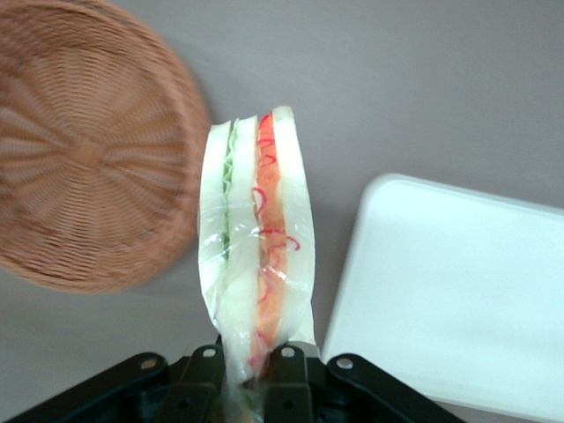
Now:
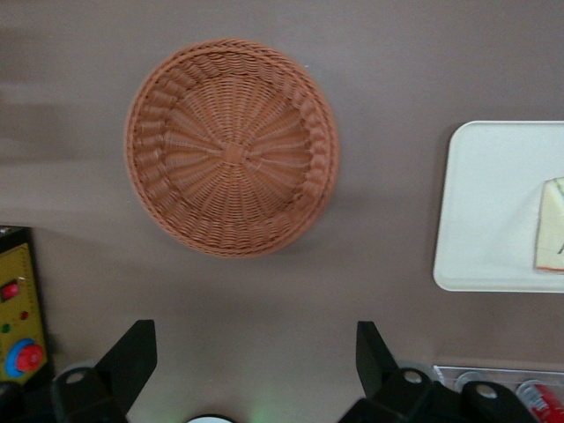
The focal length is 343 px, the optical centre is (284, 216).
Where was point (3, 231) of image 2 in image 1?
out of view
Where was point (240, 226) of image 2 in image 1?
[84, 248]
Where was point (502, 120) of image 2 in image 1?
[432, 181]
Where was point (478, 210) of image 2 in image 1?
[389, 285]
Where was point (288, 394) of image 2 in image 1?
out of view
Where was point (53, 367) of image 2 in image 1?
out of view
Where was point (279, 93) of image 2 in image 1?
[156, 88]
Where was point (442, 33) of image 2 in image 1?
[375, 60]
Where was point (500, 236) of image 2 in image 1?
[411, 322]
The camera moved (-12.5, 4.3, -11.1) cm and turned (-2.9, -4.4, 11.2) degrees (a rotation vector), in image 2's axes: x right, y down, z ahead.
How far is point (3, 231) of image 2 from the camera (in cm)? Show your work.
Match in image 1: out of view, so can't triangulate
Depth ≈ 52.7 cm
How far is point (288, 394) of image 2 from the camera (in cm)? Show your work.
Match in image 1: out of view, so can't triangulate
Depth ≈ 63.1 cm
